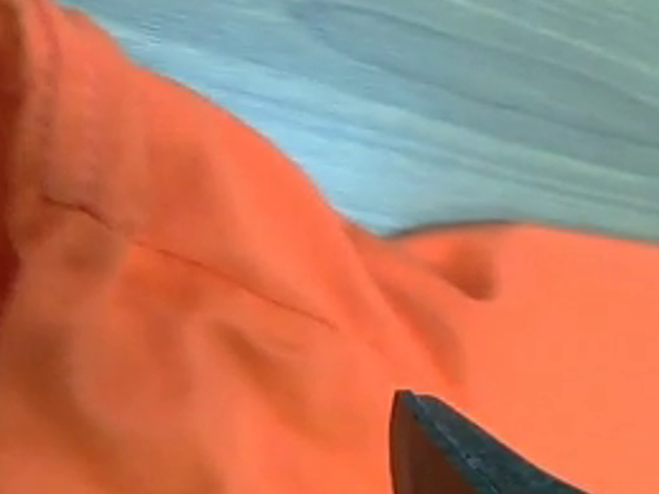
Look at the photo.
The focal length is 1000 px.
**Question:** Could you estimate how far the spot at x=283, y=490 is from the camera?
(A) 110.2 centimeters
(B) 241.3 centimeters
(C) 23.0 centimeters
(D) 50.3 centimeters
**Answer:** (C) 23.0 centimeters

**Question:** The spot at x=242, y=296: less than 10 centimeters from camera?
(A) No
(B) Yes
**Answer:** (A) No

**Question:** depth of the spot at x=436, y=95
(A) 54.4 centimeters
(B) 12.0 centimeters
(C) 25.6 centimeters
**Answer:** (C) 25.6 centimeters

**Question:** Can you estimate how far the spot at x=293, y=314 is from the spot at x=436, y=95?
(A) 7.4 centimeters
(B) 5.1 centimeters
**Answer:** (A) 7.4 centimeters

**Question:** Estimate the camera's range to the spot at x=540, y=225.
(A) 8.4 centimeters
(B) 15.2 centimeters
(C) 27.6 centimeters
**Answer:** (C) 27.6 centimeters

**Question:** I want to know how far the spot at x=293, y=314 is from the camera.
(A) 36.5 centimeters
(B) 21.5 centimeters
**Answer:** (B) 21.5 centimeters

**Question:** quick q: the spot at x=100, y=85 farther from cam than the spot at x=568, y=161?
(A) Yes
(B) No
**Answer:** (B) No

